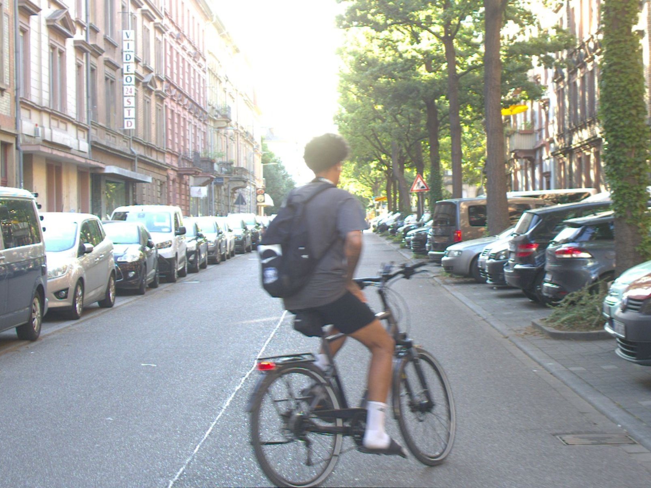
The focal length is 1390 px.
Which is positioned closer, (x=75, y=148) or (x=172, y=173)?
(x=75, y=148)

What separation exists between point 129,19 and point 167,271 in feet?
97.9

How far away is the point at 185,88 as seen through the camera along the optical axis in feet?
248

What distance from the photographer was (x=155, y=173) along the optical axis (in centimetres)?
5824

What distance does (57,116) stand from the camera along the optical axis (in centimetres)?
4335

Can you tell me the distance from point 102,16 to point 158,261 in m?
25.4

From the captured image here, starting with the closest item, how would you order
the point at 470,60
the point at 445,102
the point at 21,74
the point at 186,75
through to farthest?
the point at 21,74 → the point at 470,60 → the point at 445,102 → the point at 186,75

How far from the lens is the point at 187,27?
3064 inches

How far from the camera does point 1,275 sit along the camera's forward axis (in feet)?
51.2

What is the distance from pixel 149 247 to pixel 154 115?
37.5 m

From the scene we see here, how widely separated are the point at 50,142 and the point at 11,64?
9.22ft

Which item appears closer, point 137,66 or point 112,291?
point 112,291

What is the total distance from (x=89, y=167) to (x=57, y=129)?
218 inches

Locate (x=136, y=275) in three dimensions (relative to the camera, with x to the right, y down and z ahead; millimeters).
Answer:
(-3717, 608, 27410)

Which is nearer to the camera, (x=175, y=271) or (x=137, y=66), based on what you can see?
(x=175, y=271)

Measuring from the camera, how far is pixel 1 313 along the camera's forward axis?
15.6m

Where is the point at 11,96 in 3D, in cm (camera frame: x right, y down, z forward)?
(-860, -402, 3814)

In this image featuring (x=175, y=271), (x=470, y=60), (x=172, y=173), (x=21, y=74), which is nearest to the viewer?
(x=175, y=271)

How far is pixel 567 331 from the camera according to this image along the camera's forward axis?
53.4ft

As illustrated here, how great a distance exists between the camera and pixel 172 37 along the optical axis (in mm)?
70673

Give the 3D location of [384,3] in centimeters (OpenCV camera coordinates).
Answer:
(192, -782, 4559)

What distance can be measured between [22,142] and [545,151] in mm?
43637

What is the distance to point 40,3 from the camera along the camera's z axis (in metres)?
40.7
